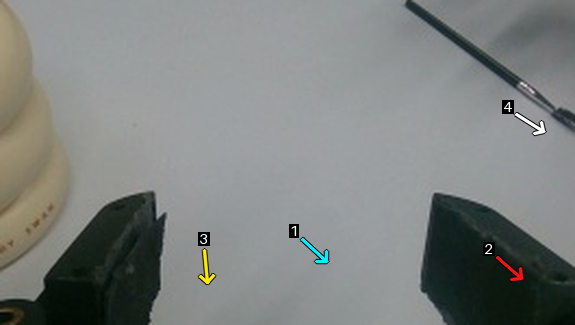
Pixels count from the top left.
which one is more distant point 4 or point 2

It would be point 4.

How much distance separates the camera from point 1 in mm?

It's 231 mm away.

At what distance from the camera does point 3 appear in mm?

Roughly 213 mm.

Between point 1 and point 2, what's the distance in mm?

Just about 161 mm.

